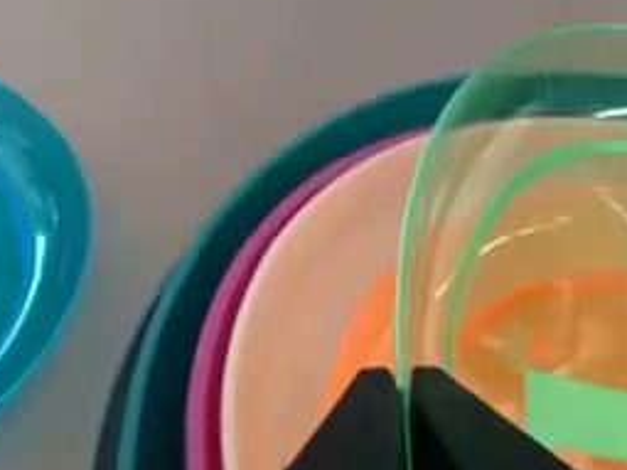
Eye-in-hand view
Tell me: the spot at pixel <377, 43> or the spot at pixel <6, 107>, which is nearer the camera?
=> the spot at pixel <6, 107>
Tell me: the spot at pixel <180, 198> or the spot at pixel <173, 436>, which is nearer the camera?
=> the spot at pixel <173, 436>
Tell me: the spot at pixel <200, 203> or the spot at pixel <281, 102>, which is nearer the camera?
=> the spot at pixel <200, 203>
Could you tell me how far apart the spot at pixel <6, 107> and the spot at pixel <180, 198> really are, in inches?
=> 2.3 inches
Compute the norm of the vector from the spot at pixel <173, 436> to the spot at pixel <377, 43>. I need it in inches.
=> 8.0 inches
